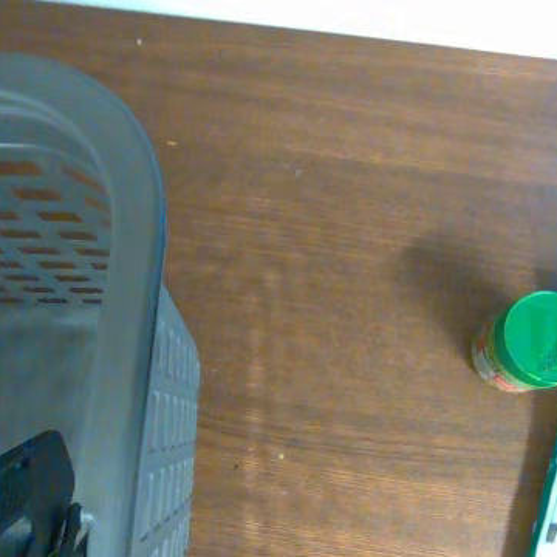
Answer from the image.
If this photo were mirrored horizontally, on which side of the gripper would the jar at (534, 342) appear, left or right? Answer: left
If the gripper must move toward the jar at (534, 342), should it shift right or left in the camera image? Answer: right
